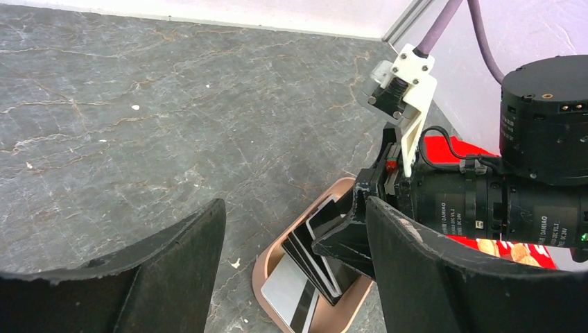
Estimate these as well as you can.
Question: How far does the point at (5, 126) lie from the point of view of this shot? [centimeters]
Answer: 26.1 centimeters

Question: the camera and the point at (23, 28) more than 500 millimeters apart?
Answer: no

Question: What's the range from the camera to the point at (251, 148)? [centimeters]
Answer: 37.6 centimeters

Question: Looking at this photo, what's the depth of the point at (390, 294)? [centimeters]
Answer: 10.9 centimeters

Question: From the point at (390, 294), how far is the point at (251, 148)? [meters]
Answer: 0.291 meters

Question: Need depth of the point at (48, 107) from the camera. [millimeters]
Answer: 286 millimeters

